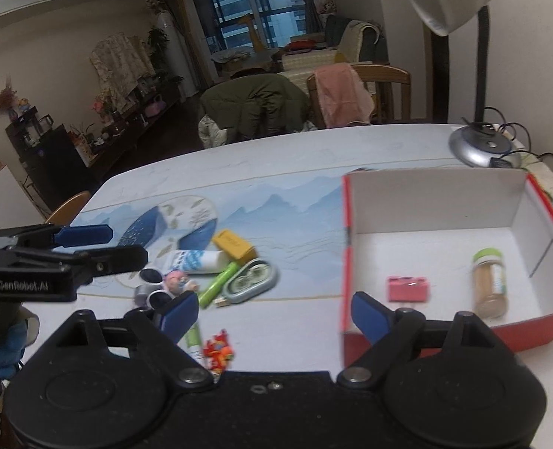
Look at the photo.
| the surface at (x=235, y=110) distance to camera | 1287 mm. |
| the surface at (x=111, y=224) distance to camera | 600 mm. |
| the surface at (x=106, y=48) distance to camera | 2579 mm. |
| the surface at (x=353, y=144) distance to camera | 588 mm. |
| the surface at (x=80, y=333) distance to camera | 72 mm. |
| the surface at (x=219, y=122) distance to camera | 1312 mm. |
